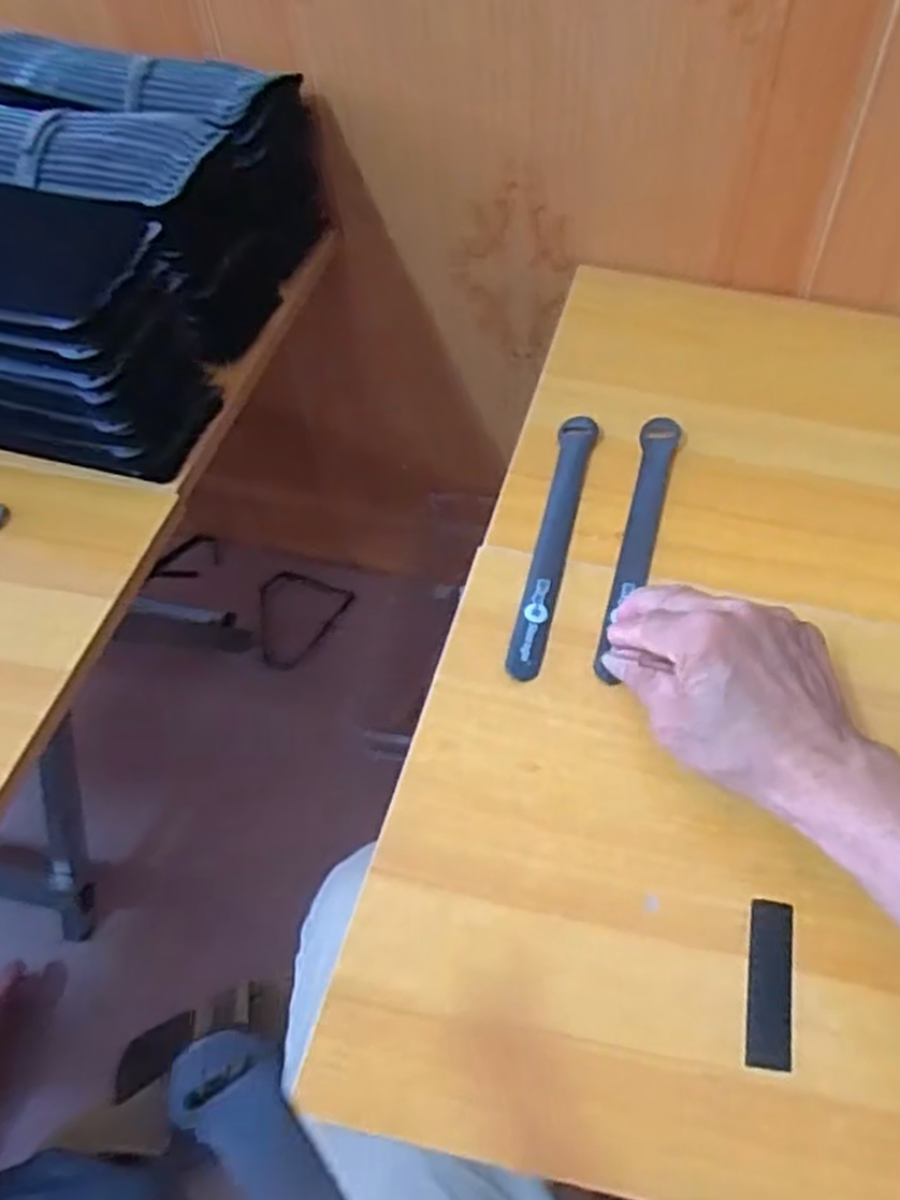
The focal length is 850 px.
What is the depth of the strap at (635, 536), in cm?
51.7
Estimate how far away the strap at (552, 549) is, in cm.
51.6
